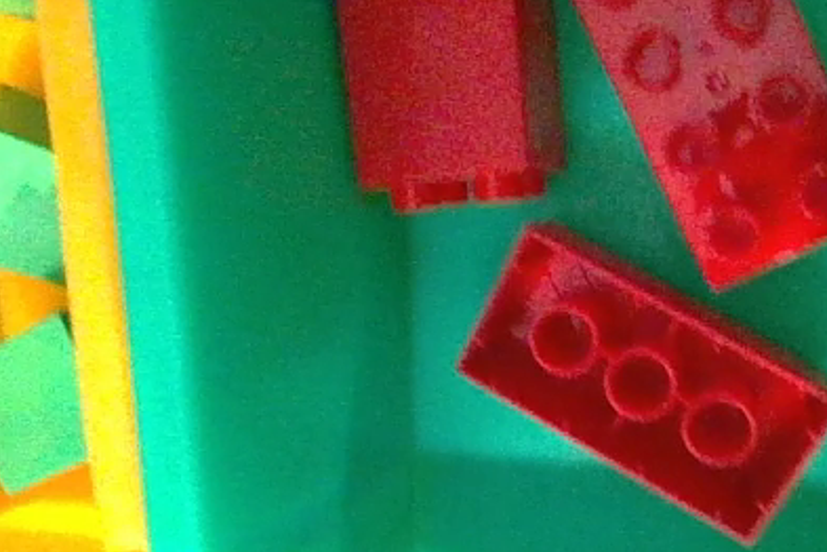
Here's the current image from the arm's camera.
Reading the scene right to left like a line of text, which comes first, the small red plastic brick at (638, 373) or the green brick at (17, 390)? the small red plastic brick
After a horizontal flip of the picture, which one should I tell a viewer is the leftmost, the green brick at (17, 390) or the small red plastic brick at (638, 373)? the small red plastic brick
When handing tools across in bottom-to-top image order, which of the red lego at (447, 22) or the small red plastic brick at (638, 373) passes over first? the small red plastic brick
